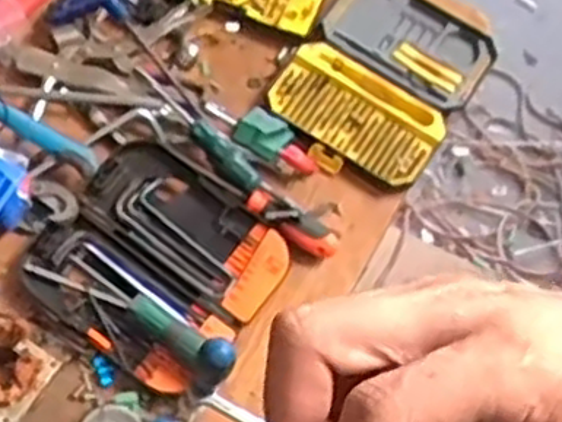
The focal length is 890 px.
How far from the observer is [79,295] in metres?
0.869

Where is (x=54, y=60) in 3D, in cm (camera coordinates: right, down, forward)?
(-24.6, -16.3, 97.3)

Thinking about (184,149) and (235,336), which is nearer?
(235,336)

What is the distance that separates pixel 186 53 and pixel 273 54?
104 mm

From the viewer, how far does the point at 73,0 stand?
1003mm

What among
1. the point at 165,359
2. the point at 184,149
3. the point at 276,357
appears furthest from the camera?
the point at 184,149

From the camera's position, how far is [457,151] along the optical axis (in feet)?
6.559

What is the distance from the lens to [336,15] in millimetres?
1057

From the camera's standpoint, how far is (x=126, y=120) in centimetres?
96.3

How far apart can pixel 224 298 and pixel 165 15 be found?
0.342m

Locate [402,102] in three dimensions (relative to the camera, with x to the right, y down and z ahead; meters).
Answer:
(0.134, -0.120, 1.024)

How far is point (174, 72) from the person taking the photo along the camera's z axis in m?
1.001

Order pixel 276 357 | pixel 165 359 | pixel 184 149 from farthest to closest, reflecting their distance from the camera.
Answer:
pixel 184 149 > pixel 165 359 > pixel 276 357

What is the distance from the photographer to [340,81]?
1023mm

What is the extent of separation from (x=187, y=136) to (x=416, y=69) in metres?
0.281

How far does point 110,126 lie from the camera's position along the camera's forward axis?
958 millimetres

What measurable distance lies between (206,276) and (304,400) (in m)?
0.661

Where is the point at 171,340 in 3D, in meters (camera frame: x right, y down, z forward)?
(-0.104, 0.123, 0.838)

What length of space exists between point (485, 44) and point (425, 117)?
127mm

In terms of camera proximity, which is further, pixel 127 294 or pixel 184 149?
pixel 184 149

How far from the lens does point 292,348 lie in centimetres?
23.1

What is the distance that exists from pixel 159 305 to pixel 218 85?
0.282 m
